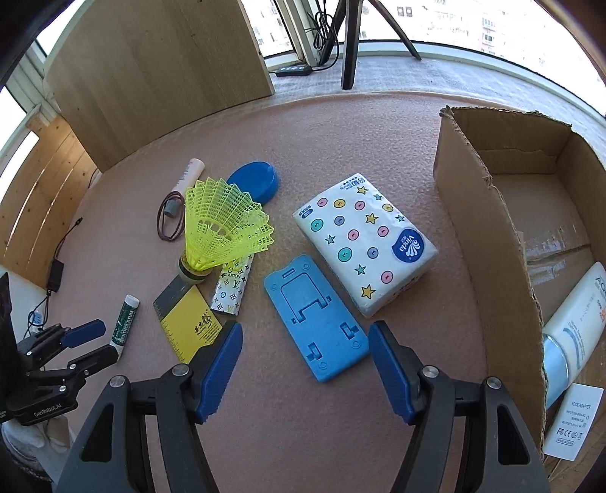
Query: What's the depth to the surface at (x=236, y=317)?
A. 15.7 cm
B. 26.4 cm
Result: A. 15.7 cm
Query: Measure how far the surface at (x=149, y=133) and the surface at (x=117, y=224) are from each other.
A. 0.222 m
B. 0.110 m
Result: A. 0.222 m
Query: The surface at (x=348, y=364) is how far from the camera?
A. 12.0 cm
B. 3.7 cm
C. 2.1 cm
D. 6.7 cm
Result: A. 12.0 cm
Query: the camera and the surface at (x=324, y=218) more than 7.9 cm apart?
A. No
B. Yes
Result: B. Yes
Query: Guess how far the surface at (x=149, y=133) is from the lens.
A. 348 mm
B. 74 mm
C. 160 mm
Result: A. 348 mm
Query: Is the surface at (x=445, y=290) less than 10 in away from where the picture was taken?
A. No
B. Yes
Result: B. Yes
